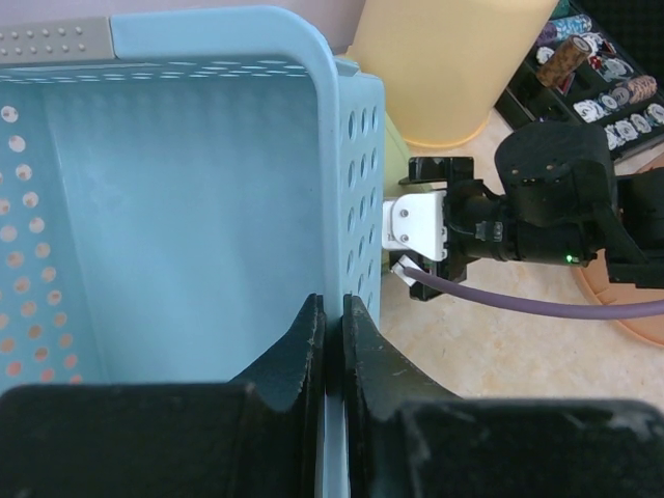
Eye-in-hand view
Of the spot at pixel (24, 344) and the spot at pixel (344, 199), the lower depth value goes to the spot at pixel (344, 199).
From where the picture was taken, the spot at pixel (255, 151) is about 20 centimeters away.
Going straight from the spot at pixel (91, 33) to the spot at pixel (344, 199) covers 9 centimeters.
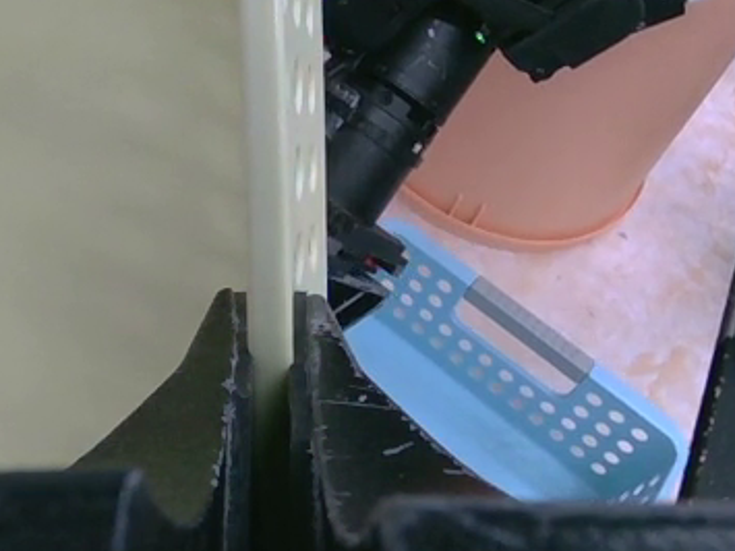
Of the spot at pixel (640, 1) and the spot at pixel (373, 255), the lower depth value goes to the spot at pixel (640, 1).
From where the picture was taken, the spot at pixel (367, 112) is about 38 centimeters away.
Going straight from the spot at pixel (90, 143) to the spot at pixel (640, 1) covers 24 centimeters.
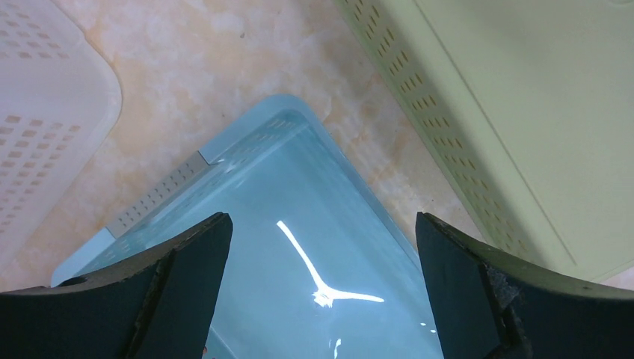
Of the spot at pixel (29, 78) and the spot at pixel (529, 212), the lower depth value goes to the spot at pixel (529, 212).
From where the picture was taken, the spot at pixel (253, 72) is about 25 centimeters away.
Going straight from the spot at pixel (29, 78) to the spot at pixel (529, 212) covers 33 centimeters.
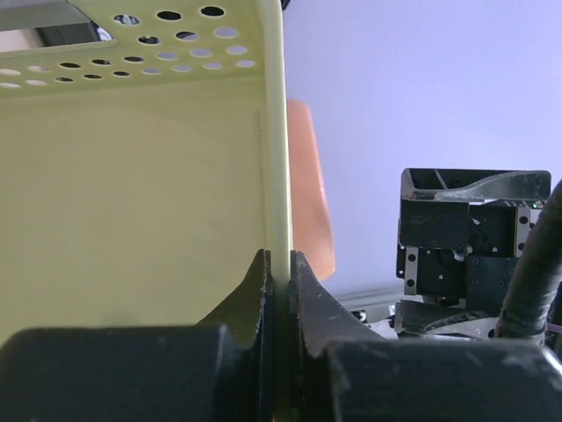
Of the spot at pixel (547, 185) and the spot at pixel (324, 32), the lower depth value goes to the spot at pixel (547, 185).
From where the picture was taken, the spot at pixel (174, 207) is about 19 centimeters away.
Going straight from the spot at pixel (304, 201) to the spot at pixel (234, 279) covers 16 centimeters.
